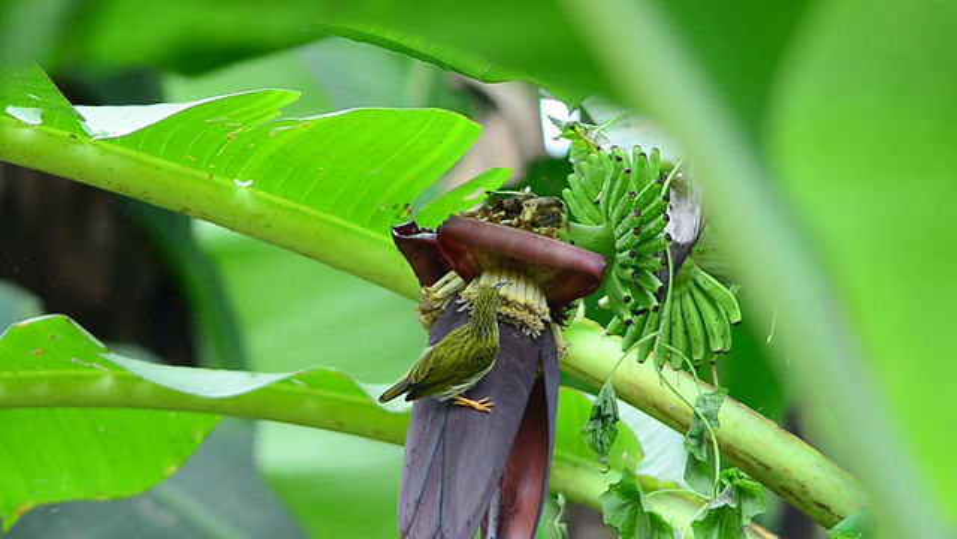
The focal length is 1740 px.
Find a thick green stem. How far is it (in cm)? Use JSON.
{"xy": [733, 431], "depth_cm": 176.8}
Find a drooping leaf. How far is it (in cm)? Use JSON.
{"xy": [703, 442], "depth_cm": 163.1}
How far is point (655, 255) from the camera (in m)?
1.66
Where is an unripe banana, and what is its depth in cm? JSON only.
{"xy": [694, 327], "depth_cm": 172.5}
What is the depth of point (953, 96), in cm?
82.2
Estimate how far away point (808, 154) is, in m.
0.83
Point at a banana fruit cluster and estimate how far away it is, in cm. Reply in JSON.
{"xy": [643, 259], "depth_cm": 164.6}
